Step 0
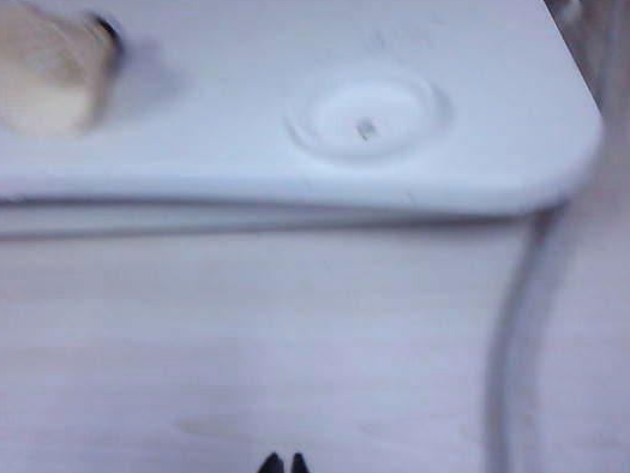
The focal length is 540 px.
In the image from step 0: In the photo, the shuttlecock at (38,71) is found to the left of the gripper.
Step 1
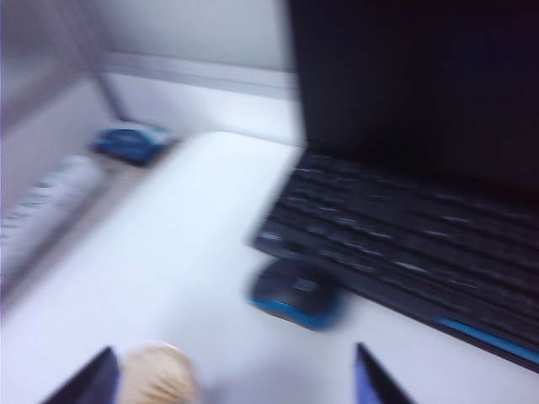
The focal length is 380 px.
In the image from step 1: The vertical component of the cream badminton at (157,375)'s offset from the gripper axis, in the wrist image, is 16.8 cm down.
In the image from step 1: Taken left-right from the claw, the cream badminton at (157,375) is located 7.6 cm left.
